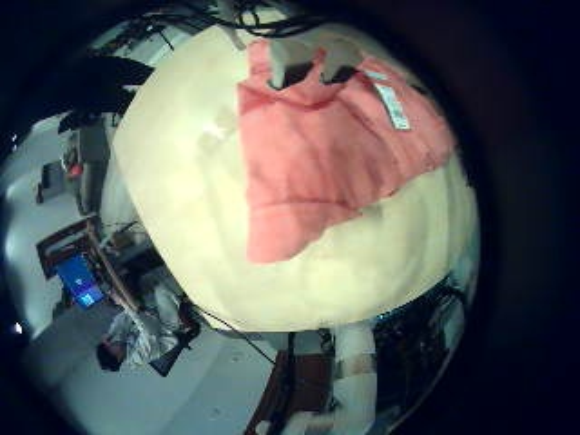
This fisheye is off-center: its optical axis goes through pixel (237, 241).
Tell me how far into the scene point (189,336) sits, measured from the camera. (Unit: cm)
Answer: I'd estimate 107.4 centimetres.
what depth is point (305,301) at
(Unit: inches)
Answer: That's 9.2 inches.
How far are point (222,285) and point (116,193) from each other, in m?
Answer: Estimated: 2.650 metres.
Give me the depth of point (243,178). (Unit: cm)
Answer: 19.2 centimetres from the camera.
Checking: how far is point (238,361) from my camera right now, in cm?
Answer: That's 131.7 centimetres.
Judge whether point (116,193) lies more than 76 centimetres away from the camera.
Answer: Yes
